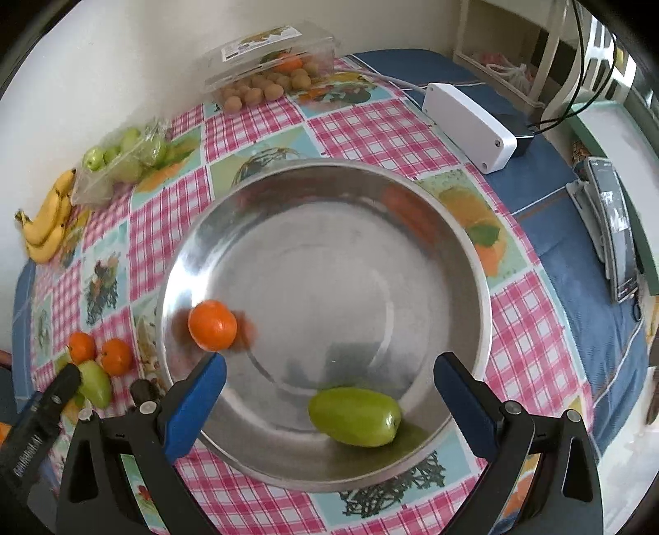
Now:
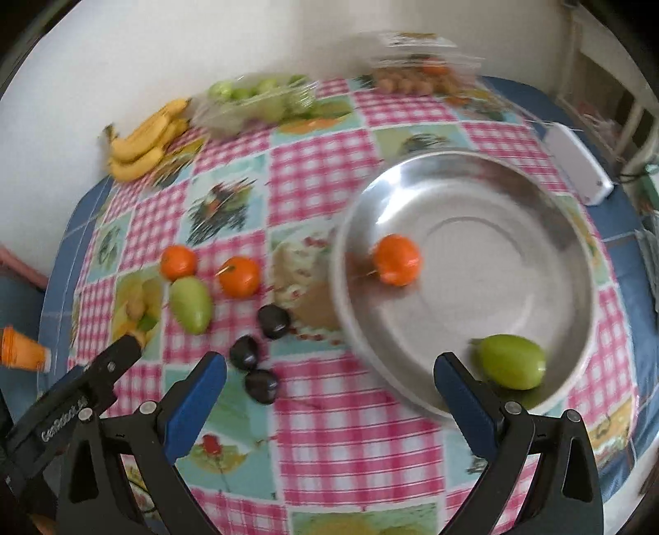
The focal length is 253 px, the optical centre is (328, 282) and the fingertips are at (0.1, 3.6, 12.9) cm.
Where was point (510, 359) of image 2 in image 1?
[344, 418]
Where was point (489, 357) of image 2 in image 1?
[319, 417]
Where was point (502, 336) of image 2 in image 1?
[338, 389]
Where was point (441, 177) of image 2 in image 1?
[265, 205]
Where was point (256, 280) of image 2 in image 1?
[127, 358]
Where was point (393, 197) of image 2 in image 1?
[212, 249]
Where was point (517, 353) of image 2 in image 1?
[352, 411]
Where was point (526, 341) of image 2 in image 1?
[364, 396]
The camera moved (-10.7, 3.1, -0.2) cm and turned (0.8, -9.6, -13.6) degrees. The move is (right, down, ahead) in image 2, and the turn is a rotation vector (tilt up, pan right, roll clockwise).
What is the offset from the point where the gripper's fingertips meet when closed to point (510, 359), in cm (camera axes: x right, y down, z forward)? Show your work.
In image 1: (344, 418)
Lens distortion: too large to triangulate
Estimated depth ≈ 12.5 cm
Right of the camera ≈ 11.7 cm
Down from the camera ≈ 4.9 cm
From the fingertips = (right, down, depth) - fingertips = (11.7, 4.9, 12.5) - (0.1, 3.6, 12.9) = (11.6, 1.3, -0.4) cm
Is that point where the fingertips would close? no
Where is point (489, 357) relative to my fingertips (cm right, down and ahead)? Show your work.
In image 1: (319, 417)
Lens distortion: too large to triangulate
Estimated depth ≈ 13.5 cm
Right of the camera ≈ 10.5 cm
Down from the camera ≈ 4.9 cm
From the fingertips = (right, down, depth) - fingertips = (10.5, 4.9, 13.5) - (0.1, 3.6, 12.9) = (10.4, 1.3, 0.6) cm
Is that point where the fingertips would close? no
